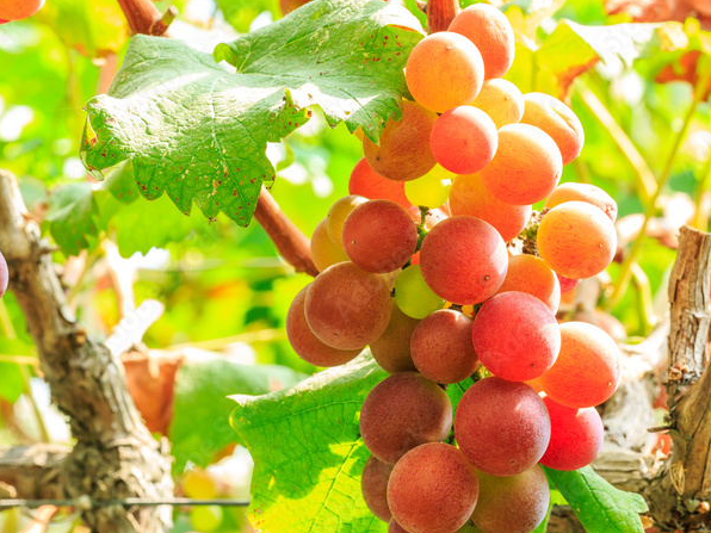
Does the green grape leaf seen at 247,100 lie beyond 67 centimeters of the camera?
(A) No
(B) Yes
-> A
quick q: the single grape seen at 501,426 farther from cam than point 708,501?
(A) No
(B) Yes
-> A
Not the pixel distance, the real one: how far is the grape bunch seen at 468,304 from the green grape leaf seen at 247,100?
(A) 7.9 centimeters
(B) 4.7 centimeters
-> A
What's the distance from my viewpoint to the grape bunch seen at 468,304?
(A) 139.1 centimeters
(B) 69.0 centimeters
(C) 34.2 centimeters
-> C
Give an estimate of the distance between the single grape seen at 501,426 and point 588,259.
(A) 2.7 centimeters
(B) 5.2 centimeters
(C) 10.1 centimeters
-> B
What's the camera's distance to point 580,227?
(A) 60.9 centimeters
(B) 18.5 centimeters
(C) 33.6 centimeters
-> C
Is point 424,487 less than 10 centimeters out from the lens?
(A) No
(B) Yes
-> A
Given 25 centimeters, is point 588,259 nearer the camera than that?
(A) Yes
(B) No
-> B
